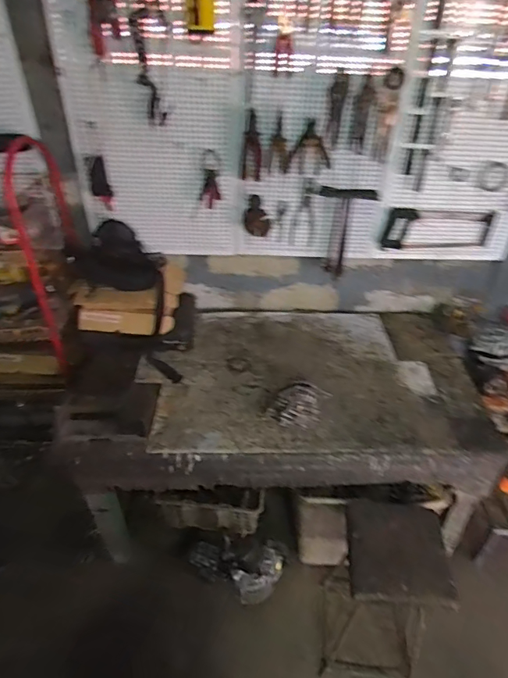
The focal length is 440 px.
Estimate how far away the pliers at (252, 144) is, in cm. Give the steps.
Opposite edges: (252, 108), (252, 178)
Actual size across the line of sight ~ 21.9 cm
Apparent size = 178 - 108 = 70 px
Depth = focal length * actual size / apparent size = 440 * 21.9 / 70 = 137.7 cm
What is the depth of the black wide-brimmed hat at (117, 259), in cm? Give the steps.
Opposite edges: (74, 261), (159, 261)
Actual size across the line of sight ~ 28.9 cm
Apparent size = 159 - 74 = 85 px
Depth = focal length * actual size / apparent size = 440 * 28.9 / 85 = 149.6 cm
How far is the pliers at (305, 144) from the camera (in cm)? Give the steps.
Opposite edges: (314, 118), (287, 168)
Actual size across the line of sight ~ 17.6 cm
Apparent size = sqrt((314 - 287)**2 + (168 - 118)**2) = 57 px
Depth = focal length * actual size / apparent size = 440 * 17.6 / 57 = 135.9 cm
